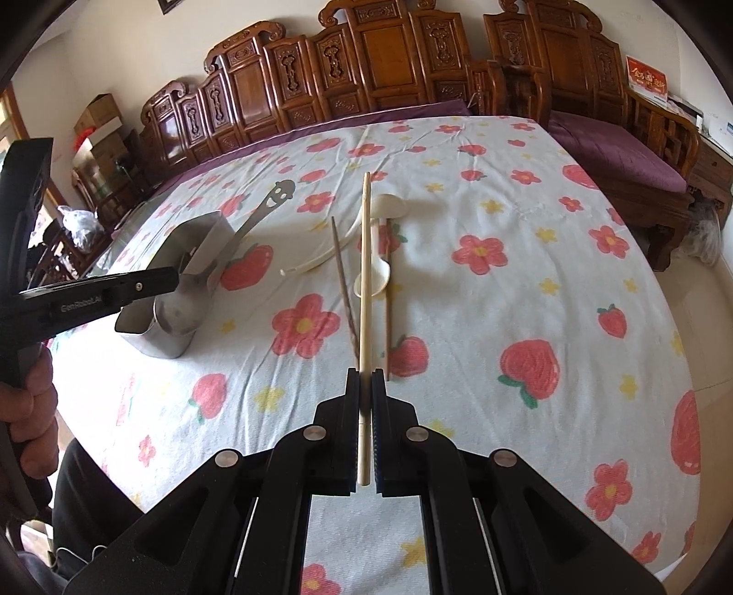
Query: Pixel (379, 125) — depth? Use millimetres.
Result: 556 mm
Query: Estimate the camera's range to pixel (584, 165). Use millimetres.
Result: 520 mm
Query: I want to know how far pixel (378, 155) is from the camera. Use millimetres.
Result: 439 mm
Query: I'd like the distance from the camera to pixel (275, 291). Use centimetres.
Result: 28.9 cm
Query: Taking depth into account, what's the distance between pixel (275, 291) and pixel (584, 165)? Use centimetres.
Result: 82.0 cm
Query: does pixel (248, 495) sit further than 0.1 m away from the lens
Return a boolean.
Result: false
